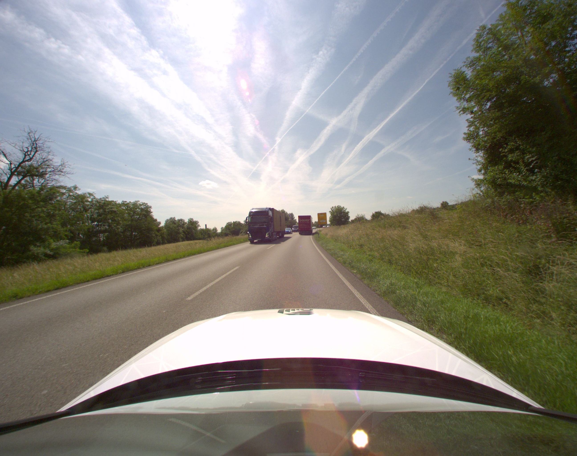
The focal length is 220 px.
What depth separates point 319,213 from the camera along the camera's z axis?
61697 millimetres

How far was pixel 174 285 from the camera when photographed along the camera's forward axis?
5906 mm

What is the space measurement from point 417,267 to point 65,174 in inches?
1552

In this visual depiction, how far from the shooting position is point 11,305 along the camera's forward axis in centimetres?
466

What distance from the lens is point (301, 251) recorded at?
13750mm

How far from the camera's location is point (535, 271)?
4223 millimetres

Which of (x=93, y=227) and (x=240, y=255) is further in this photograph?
(x=93, y=227)

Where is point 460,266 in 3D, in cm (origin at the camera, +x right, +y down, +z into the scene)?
(396, 93, 508)

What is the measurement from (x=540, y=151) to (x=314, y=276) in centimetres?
785

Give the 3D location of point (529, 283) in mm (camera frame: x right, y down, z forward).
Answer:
(4361, 1028, 3972)

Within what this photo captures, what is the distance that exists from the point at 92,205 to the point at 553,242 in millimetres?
73499

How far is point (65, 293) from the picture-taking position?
5503mm

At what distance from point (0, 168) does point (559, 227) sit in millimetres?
44655

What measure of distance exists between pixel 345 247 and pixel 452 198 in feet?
22.3

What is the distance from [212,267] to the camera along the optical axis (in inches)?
344

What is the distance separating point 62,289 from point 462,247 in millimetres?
11165

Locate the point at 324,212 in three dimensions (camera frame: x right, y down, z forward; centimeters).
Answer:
(916, -390, 6143)

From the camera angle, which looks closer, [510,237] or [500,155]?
[510,237]

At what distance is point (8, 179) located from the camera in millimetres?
25287

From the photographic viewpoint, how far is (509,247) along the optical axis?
204 inches

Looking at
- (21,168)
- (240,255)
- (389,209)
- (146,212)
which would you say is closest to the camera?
(240,255)

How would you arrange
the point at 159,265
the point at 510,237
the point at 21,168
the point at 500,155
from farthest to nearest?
the point at 21,168
the point at 159,265
the point at 500,155
the point at 510,237

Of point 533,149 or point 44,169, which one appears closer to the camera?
point 533,149
